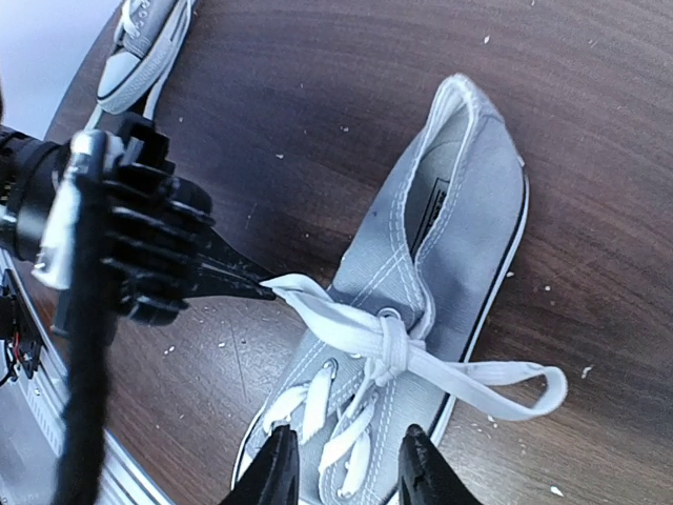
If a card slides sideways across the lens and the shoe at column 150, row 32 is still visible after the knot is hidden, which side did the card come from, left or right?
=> right
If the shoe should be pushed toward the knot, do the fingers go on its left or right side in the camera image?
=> left
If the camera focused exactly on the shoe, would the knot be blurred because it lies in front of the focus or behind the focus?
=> in front of the focus
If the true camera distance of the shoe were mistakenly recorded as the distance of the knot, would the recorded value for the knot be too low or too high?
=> too high
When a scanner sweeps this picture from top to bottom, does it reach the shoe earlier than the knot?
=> yes
